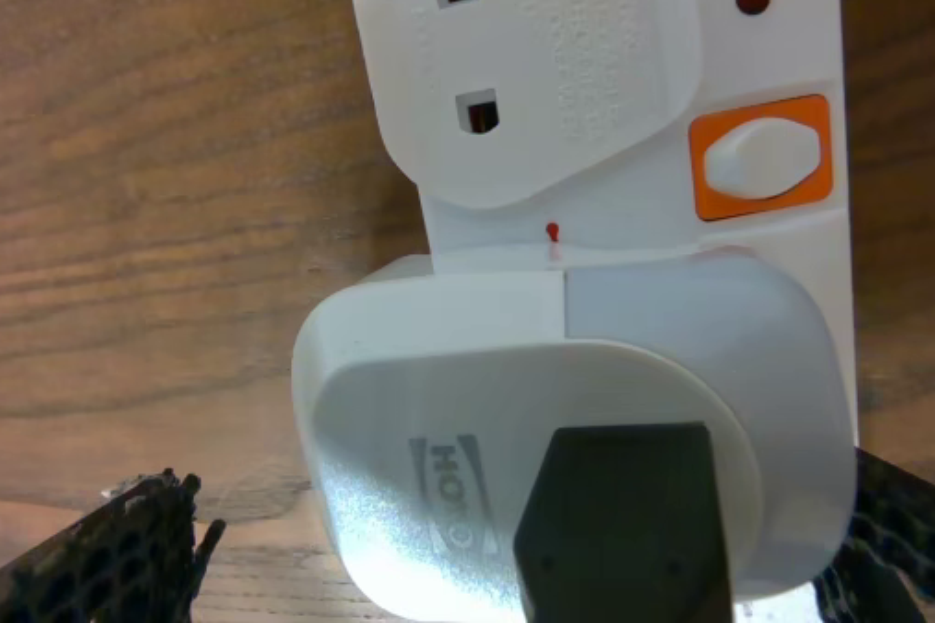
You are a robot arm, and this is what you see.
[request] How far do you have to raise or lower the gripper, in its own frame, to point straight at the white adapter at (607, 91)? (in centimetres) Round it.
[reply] up 6
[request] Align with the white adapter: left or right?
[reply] right
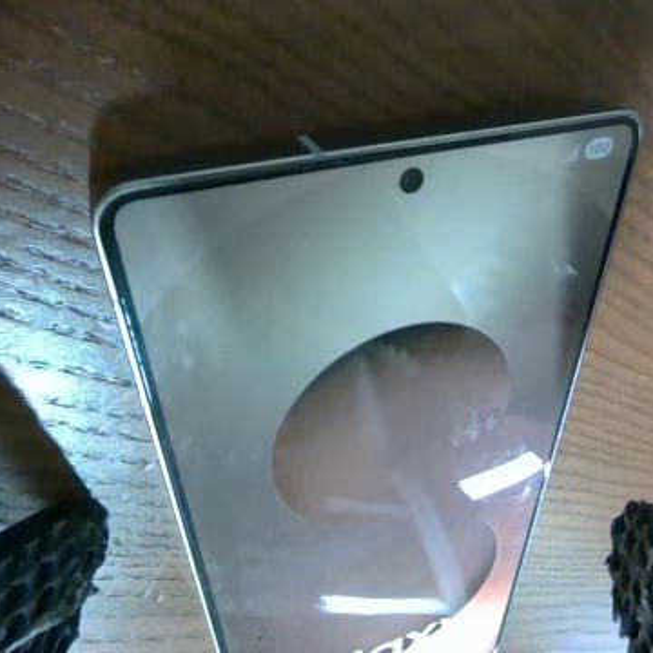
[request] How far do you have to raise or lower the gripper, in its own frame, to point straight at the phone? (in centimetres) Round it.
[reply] up 4
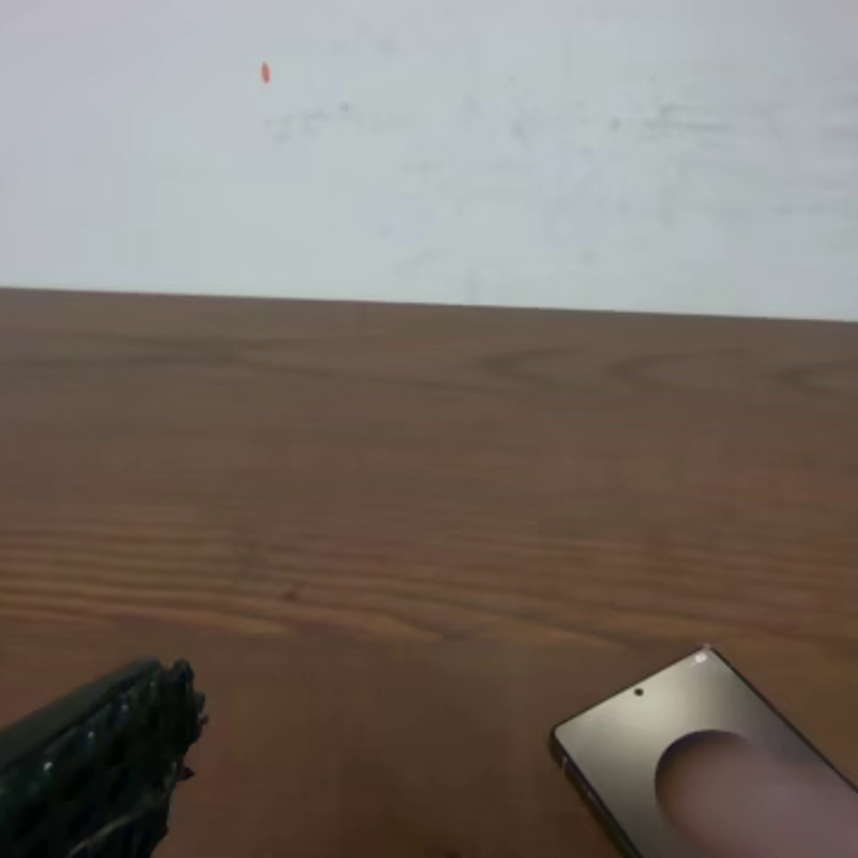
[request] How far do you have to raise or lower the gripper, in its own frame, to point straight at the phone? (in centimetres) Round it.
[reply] down 15
